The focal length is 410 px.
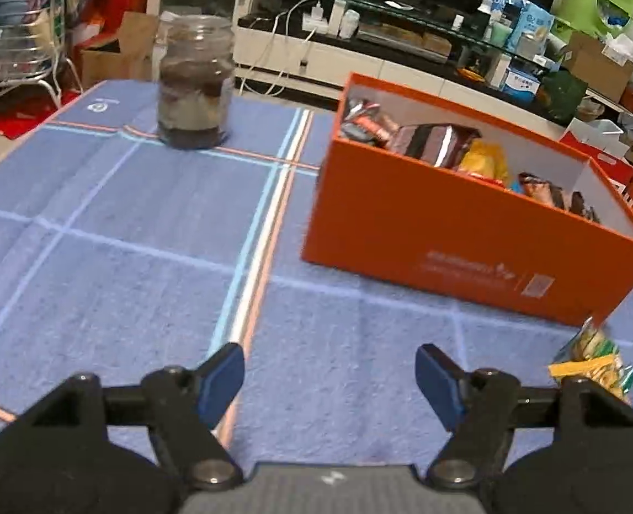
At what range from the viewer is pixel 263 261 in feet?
0.998

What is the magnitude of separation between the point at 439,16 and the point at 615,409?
5.646 feet

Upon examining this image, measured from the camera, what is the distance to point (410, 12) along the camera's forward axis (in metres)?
1.362

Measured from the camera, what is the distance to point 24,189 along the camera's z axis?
0.304 meters

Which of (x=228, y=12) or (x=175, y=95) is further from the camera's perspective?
(x=228, y=12)

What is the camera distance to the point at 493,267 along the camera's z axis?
0.936 feet

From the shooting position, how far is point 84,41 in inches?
48.21

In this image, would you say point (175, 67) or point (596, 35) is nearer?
point (175, 67)

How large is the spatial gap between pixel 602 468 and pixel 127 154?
0.423m

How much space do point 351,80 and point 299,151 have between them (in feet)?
0.348

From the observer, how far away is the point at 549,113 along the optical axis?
1362mm

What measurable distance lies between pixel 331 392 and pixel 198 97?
11.52 inches

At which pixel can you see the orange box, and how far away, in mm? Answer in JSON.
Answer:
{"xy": [461, 238], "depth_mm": 273}

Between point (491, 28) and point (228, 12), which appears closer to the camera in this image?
point (491, 28)

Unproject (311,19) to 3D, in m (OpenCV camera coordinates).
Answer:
(-0.028, -0.887, 1.357)

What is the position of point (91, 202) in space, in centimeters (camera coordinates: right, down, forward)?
(-19.1, -4.5, 31.1)

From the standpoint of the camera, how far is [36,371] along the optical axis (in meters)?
0.195

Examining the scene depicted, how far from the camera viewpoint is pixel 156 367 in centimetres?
22.1

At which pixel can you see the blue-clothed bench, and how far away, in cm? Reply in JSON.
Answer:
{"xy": [113, 238], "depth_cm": 28.8}
